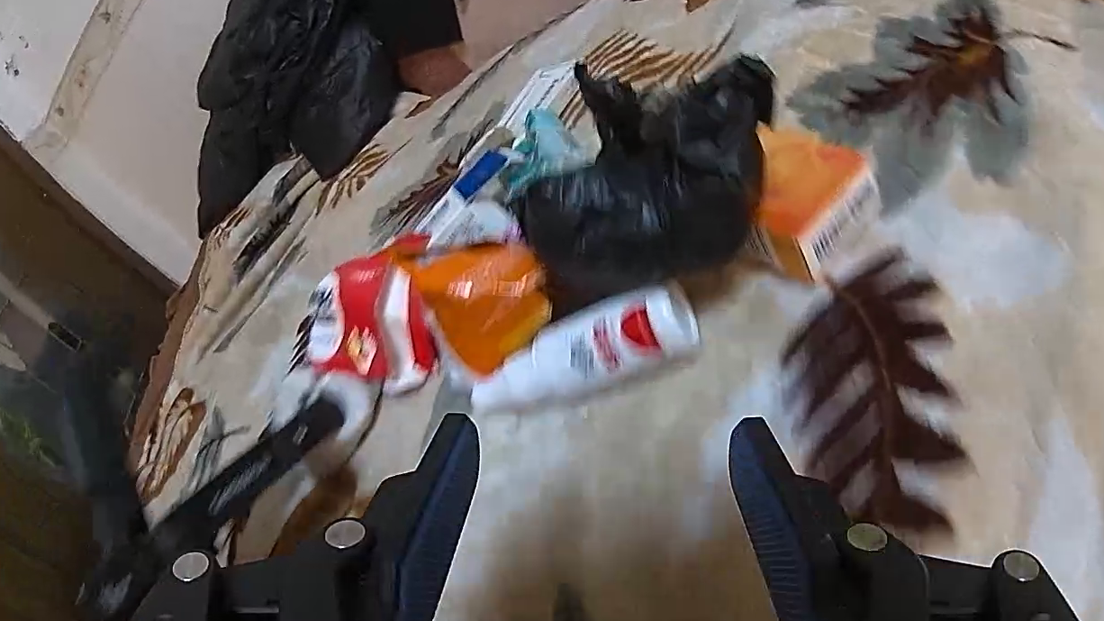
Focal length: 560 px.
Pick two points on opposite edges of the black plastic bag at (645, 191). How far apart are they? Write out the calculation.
Real size: about 6.4 cm
Endpoints: (641, 97), (650, 283)
Size in pixels = sqrt((650 - 641)^2 + (283 - 97)^2) = 186 px
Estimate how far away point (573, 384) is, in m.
0.209
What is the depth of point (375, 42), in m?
0.585
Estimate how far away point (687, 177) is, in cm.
16.0
